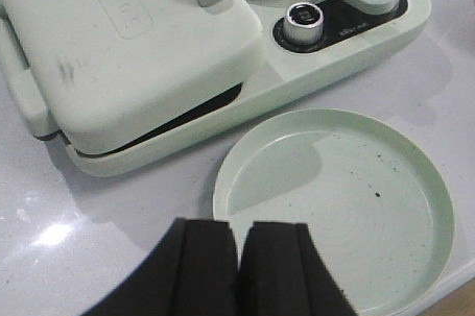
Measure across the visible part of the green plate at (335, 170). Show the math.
Physical size ≈ 18.4 cm
Opposite edges: (238, 142), (445, 264)
Apparent size = √((445 − 238)² + (264 − 142)²) = 240 px
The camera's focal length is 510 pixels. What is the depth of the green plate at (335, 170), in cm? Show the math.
Depth = focal length × physical size / apparent size = 510 × 18.4 / 240 = 39.1 cm
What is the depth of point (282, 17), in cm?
45.9
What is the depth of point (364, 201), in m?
0.416
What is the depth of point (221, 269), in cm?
9.6
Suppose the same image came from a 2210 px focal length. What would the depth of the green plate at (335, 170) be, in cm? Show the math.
Depth = focal length × physical size / apparent size = 2210 × 18.4 / 240 = 169.4 cm
